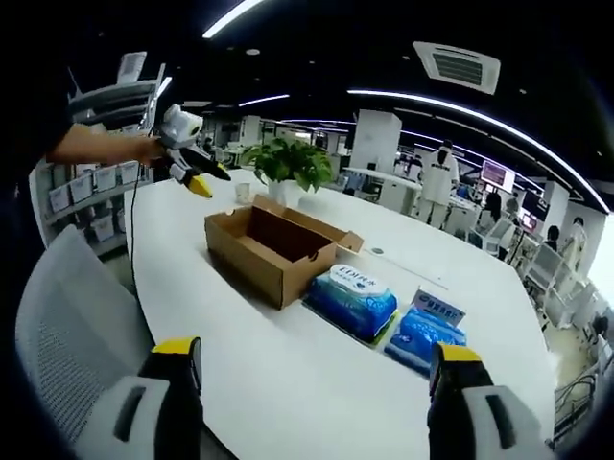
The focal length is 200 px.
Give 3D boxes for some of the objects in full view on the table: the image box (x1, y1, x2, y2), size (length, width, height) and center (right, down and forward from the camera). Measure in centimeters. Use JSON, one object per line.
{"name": "blue wet wipes pack", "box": [304, 264, 397, 343], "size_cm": [14.6, 7.4, 7.0], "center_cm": [7.6, 12.3, 32.9]}

